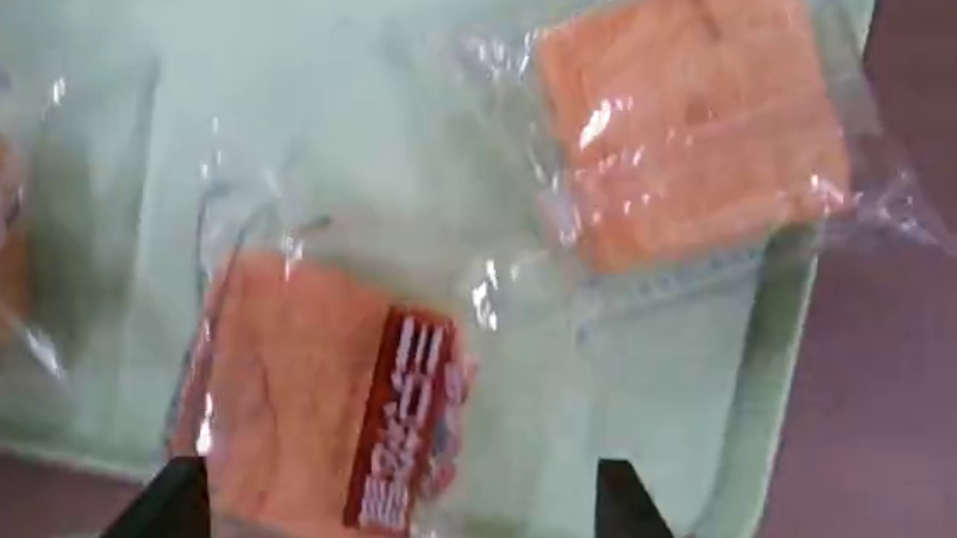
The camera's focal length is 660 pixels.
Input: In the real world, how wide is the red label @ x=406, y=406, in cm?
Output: 1.9 cm
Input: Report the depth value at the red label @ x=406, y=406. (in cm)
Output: 17.5 cm
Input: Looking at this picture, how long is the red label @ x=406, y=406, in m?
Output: 0.061 m
